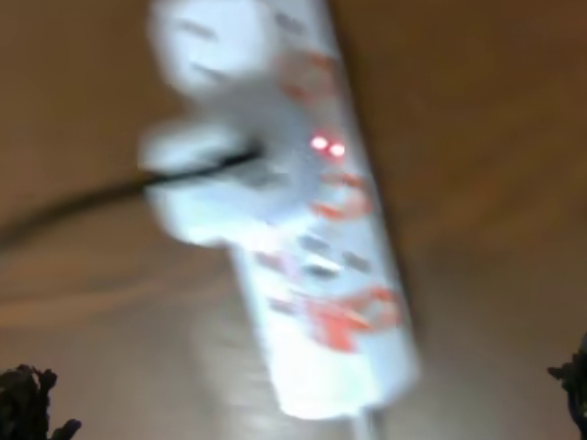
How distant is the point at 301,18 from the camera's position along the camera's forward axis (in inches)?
8.66

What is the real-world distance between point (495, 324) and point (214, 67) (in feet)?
0.59

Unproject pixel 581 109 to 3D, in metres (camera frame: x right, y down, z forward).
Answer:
(0.129, -0.050, 0.233)

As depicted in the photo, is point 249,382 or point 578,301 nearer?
point 578,301

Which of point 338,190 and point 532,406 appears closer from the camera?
point 338,190

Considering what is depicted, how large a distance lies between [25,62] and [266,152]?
158 mm

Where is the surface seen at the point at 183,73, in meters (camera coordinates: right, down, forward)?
(-0.048, -0.065, 0.228)

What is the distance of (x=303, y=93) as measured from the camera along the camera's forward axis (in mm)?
225

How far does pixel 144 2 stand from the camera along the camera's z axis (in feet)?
0.83

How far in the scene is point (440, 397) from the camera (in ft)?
0.89

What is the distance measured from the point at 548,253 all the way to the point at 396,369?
90 millimetres

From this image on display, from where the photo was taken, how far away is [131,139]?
268 mm

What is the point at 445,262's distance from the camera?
257 millimetres

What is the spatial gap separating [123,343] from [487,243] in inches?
7.88

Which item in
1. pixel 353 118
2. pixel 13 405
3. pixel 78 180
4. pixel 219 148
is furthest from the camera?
pixel 78 180

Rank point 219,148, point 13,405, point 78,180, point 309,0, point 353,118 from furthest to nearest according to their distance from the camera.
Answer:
1. point 78,180
2. point 353,118
3. point 309,0
4. point 219,148
5. point 13,405

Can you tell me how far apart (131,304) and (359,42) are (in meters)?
0.18

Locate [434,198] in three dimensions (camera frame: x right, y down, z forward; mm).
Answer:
(67, -11, 251)

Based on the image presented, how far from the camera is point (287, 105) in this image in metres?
0.20

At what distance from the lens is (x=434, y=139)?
24.5cm

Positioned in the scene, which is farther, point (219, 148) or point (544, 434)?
point (544, 434)

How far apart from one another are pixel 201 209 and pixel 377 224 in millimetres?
82

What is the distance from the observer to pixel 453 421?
0.27m
